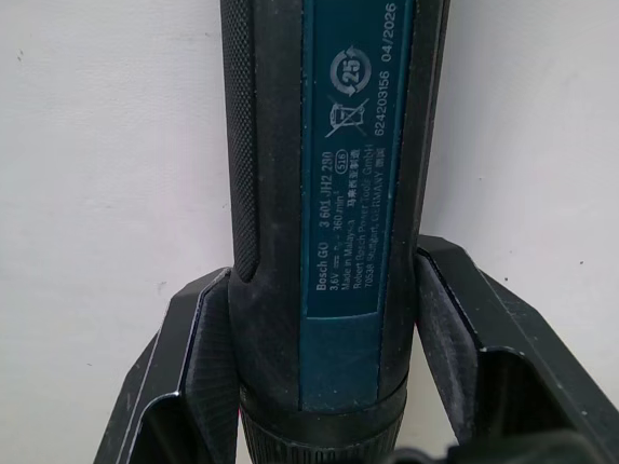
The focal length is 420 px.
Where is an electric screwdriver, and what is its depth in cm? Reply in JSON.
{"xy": [332, 79], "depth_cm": 5.9}
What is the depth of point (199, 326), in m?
0.071
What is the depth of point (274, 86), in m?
0.061
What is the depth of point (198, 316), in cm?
7.3
